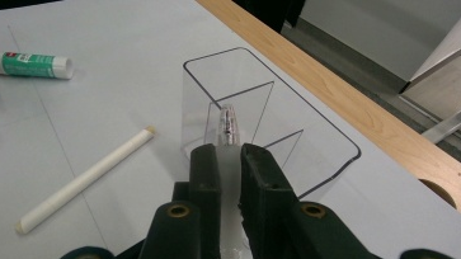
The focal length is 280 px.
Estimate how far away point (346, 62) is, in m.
1.53
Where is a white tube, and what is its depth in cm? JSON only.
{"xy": [14, 64], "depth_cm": 31.1}
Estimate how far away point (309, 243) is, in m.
0.06
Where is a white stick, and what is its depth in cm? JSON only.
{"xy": [38, 213], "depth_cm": 21.9}
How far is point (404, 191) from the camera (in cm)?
27.8
